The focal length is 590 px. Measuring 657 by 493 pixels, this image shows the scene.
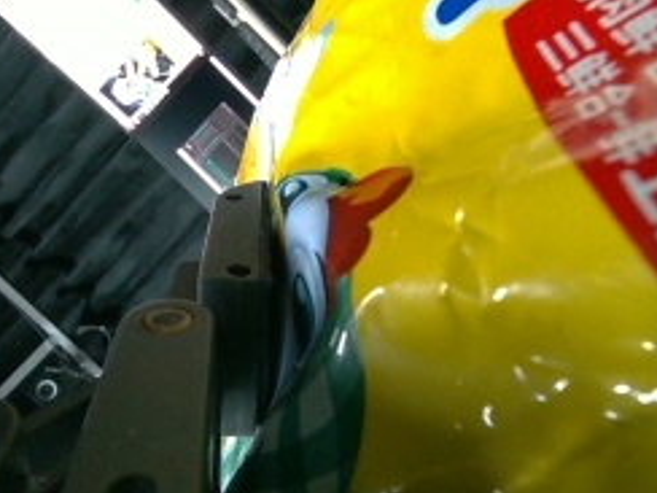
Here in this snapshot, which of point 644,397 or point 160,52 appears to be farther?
point 160,52

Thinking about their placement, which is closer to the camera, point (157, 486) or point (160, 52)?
point (157, 486)

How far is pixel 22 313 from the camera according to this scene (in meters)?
2.472

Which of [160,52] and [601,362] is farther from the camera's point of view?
[160,52]

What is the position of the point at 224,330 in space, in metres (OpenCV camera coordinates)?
(-0.016, 0.013, 0.092)

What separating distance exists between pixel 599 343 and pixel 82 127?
2.517m

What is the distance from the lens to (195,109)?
192.2cm

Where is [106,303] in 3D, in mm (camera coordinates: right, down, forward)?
(-946, 241, 2424)

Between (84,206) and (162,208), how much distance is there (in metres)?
0.336

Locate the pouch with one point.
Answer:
[574,246]

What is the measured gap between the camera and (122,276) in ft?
7.867

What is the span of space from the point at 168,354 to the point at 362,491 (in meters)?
0.029

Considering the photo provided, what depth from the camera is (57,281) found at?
7.958 feet

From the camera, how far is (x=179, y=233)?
236.0 centimetres

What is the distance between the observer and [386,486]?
6.6 centimetres

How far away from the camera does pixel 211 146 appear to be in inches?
74.48

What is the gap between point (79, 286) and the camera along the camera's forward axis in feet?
7.963

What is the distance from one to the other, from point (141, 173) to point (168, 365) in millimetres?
2396
